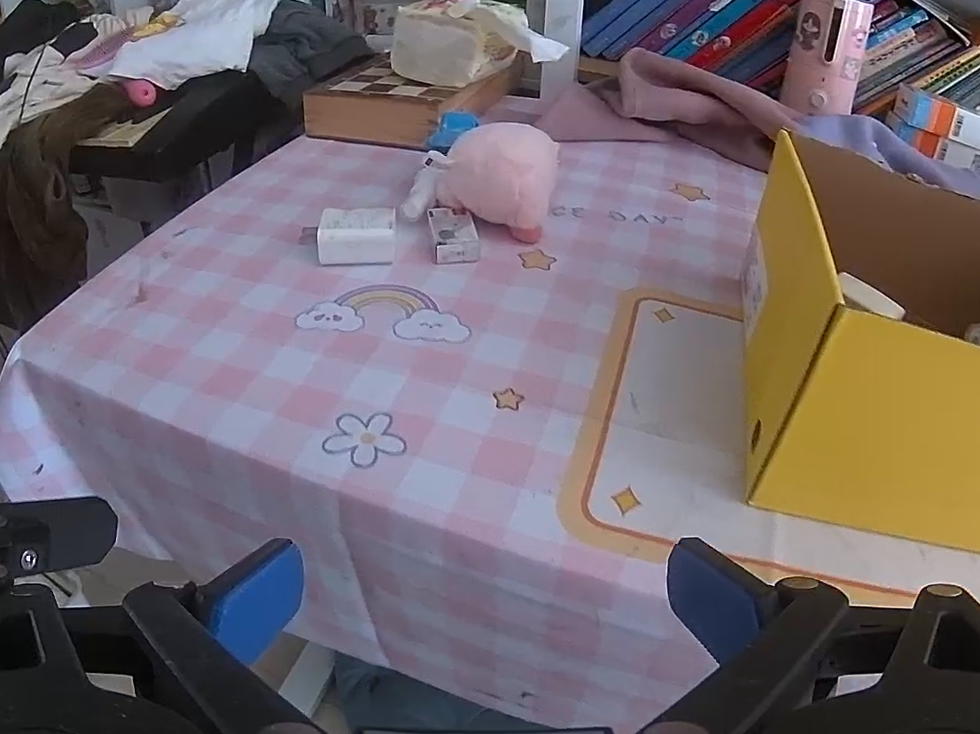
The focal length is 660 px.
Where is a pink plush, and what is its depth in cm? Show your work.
Position in the image: (501, 174)
Opposite edges: (447, 154), (551, 193)
Apparent size = √((551 − 447)² + (193 − 154)²) = 111 px
Physical size ≈ 7.7 cm
Distance = focal length × physical size ÷ apparent size = 660 × 7.7 ÷ 111 = 45.8 cm
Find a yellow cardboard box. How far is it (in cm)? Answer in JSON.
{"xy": [880, 426], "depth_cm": 24.3}
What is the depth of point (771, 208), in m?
0.370
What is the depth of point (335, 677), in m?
0.939
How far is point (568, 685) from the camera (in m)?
0.336
